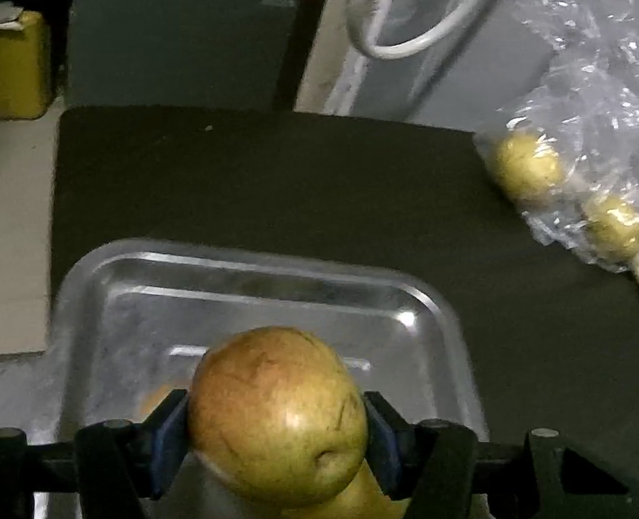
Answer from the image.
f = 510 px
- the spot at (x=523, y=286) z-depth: 34.8 centimeters.
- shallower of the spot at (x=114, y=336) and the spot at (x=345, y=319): The spot at (x=114, y=336).
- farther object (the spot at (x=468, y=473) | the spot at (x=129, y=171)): The spot at (x=129, y=171).
